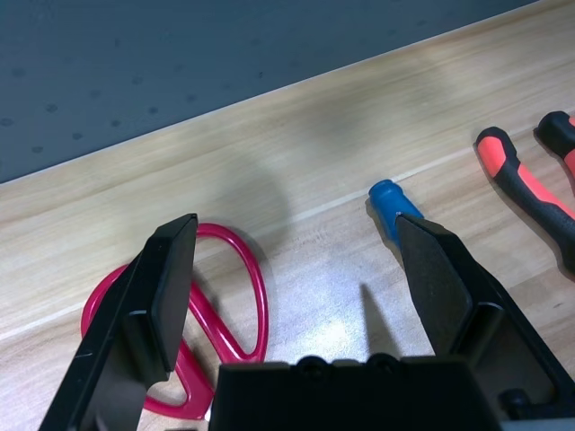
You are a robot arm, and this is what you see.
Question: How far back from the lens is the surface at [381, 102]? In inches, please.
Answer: Its depth is about 9.2in.

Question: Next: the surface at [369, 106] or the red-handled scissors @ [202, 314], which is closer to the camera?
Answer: The red-handled scissors @ [202, 314], by the look of it.

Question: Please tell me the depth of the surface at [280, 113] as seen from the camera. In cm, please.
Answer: That's 23.2cm.

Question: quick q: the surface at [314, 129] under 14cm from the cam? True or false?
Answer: false

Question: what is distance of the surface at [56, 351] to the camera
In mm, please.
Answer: Around 177mm.

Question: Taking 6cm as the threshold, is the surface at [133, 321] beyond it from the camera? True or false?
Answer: true

